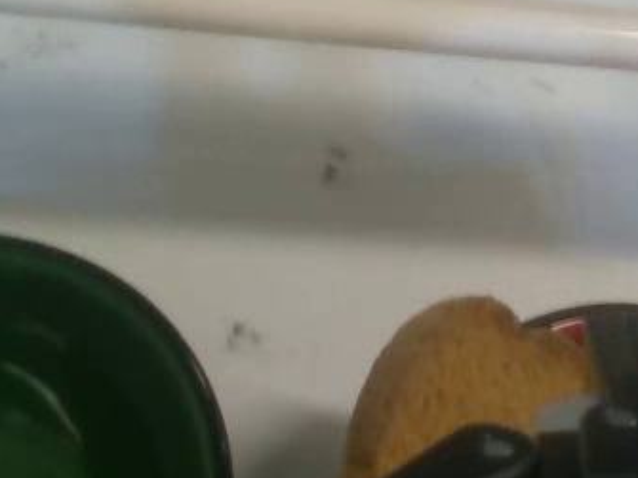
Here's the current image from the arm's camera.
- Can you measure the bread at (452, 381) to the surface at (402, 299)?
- About 108 millimeters.
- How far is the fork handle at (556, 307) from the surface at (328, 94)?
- I don't see any fork handle in this image.
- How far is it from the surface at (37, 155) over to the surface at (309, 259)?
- About 102 millimeters.
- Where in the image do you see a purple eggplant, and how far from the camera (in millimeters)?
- The camera can't see the purple eggplant from here.
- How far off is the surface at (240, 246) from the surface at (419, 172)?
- About 73 millimeters.
